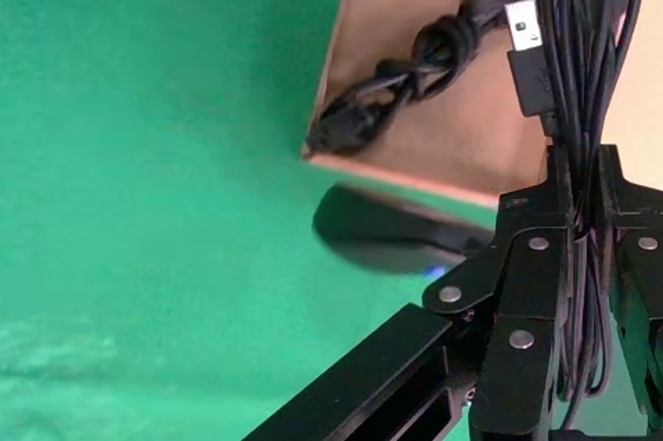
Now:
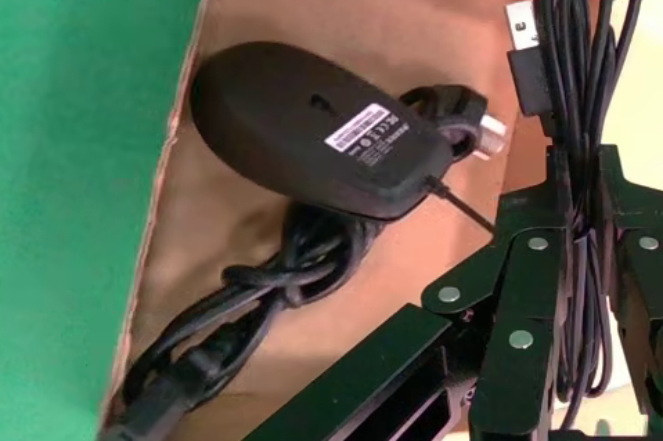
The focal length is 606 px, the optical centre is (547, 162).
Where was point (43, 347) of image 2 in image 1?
[273, 107]
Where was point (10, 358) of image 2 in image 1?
[257, 109]
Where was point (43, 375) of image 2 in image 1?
[272, 124]
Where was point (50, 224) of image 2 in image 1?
[281, 32]
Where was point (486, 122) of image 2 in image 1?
out of view
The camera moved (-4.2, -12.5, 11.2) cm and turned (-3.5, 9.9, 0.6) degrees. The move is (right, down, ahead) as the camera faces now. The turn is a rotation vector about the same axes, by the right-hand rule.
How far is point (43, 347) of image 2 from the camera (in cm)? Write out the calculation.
Same point in image 1: (273, 107)
Lens distortion: too large to triangulate
Depth by eye ≈ 22.7 cm
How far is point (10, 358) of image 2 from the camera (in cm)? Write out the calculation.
Same point in image 1: (257, 109)
Lens distortion: too large to triangulate
Depth by eye ≈ 22.1 cm
